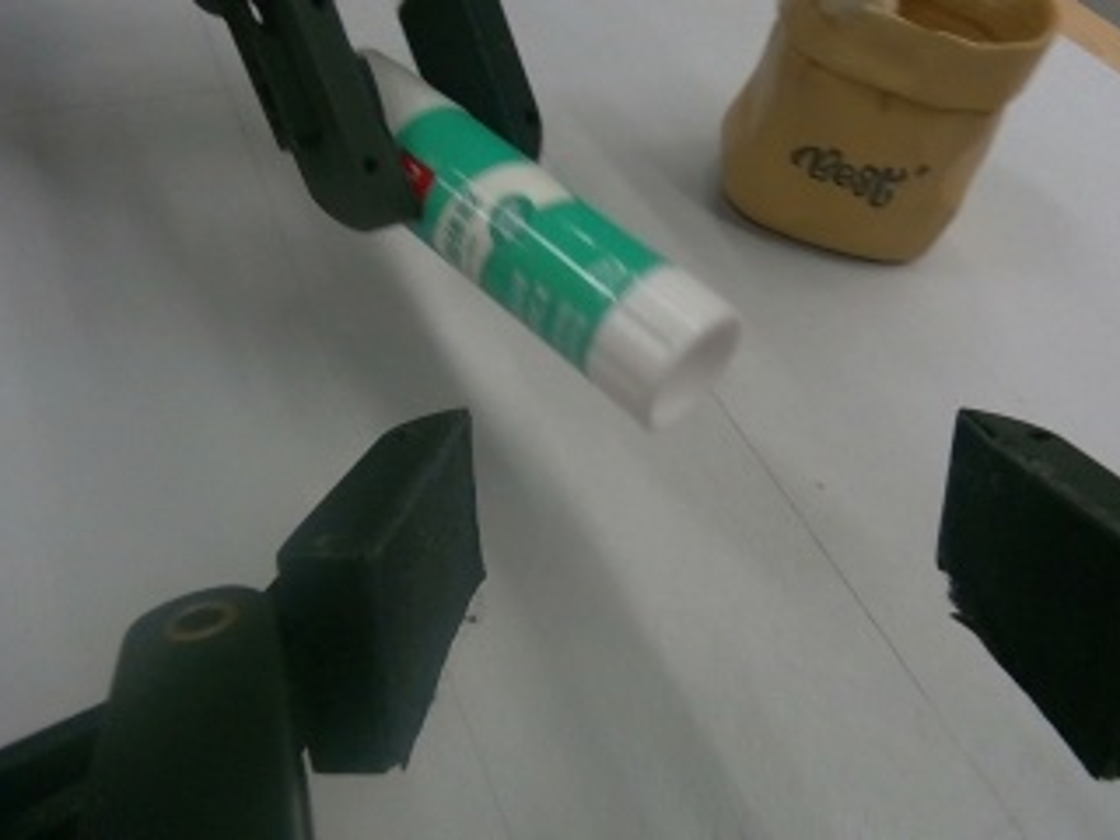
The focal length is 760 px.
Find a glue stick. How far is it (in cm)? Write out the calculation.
Location: (631, 320)
Edge pixels: (487, 288), (562, 188)
Size in pixels = sqrt((562 - 487)**2 + (288 - 188)**2) = 125 px
Real size ~ 2.2 cm
Distance = focal length * real size / size in pixels = 760 * 2.2 / 125 = 13.4 cm
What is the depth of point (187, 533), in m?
0.166
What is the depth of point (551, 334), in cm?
13.1
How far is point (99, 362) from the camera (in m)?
0.188
